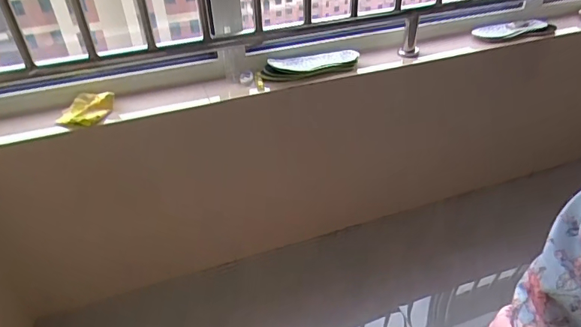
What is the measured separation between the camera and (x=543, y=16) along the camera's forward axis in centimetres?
138.1

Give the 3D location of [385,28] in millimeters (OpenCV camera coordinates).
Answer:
(261, -372, 1208)

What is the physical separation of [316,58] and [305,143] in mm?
369

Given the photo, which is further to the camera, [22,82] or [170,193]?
[170,193]

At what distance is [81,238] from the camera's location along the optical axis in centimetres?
128.1

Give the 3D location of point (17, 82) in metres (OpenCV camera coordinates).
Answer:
(-0.637, -0.188, 1.026)

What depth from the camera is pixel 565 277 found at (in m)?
0.333

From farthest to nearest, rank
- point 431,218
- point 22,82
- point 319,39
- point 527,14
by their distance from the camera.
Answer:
point 431,218 > point 527,14 > point 319,39 > point 22,82

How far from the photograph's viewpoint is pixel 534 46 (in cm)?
134.0

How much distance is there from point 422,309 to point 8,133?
1758 mm

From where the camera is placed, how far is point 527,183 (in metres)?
1.689

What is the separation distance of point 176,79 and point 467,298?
5.330 feet

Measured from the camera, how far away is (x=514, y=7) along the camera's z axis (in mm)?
1325

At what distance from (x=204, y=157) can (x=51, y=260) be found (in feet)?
1.696

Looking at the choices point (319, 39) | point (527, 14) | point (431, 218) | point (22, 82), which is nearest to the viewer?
point (22, 82)

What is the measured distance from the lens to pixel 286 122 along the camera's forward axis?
1.319 m

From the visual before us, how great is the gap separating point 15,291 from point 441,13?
138.8cm

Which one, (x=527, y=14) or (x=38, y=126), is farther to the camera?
(x=527, y=14)

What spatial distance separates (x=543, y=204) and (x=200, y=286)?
1366 mm

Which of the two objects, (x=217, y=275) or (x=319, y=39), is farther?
(x=217, y=275)

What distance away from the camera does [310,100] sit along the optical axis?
4.062 ft

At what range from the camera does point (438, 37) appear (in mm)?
1298

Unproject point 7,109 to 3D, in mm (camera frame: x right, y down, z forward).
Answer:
(-665, -126, 1032)
